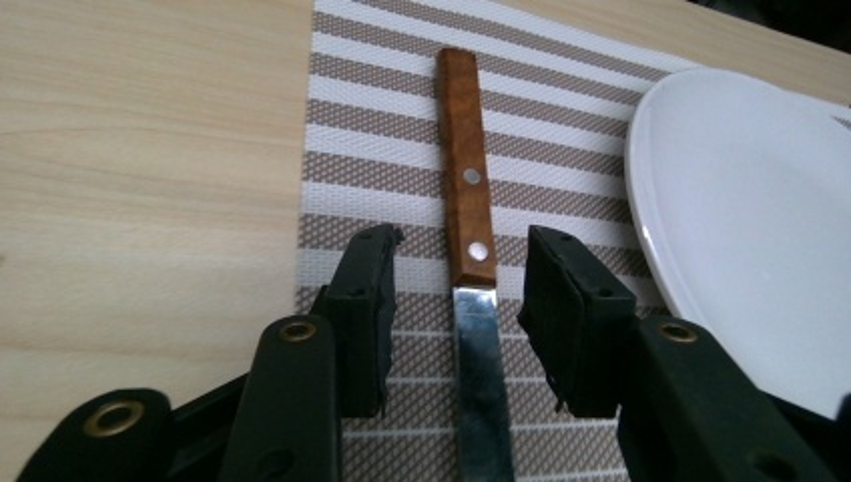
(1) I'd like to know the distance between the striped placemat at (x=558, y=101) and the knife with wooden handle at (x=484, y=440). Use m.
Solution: ~0.146m
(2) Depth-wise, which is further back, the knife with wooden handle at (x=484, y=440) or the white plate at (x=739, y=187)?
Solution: The white plate
